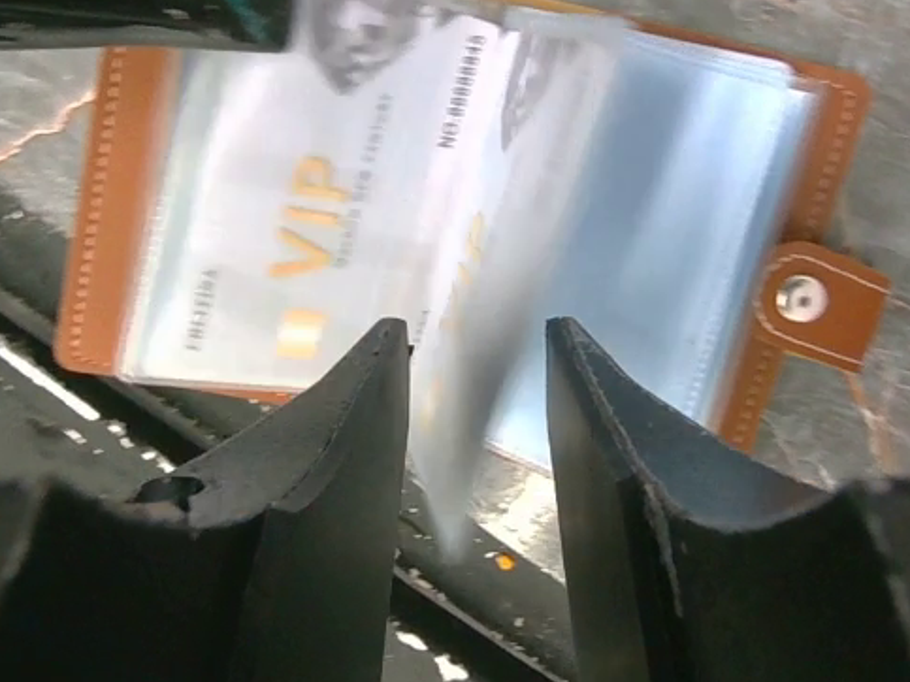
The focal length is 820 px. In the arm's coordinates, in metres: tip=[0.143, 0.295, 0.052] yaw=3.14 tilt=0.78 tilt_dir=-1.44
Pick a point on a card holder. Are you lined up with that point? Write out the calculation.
Card holder: at (818, 296)
Going straight down, the gripper lands at: (495, 309)
Offset right in the picture ~ 0.067 m
Offset up in the picture ~ 0.003 m
Picture right, in the arm's axes = (cos(yaw), sin(yaw)) = (cos(3.14), sin(3.14)) = (-1.000, 0.002)
Picture up, in the arm's axes = (-sin(yaw), cos(yaw)) = (-0.002, -1.000)
Move = offset right * picture right + offset up * picture up = 0.067 * (-1.000, 0.002) + 0.003 * (-0.002, -1.000) = (-0.067, -0.003) m
Target = tip + move = (0.143, 0.295) + (-0.067, -0.003) = (0.076, 0.292) m
Distance to move = sqrt((-0.067)**2 + (-0.003)**2) = 0.067 m
Lined up (within 0.02 m)? 0.067 >= 0.02, so no
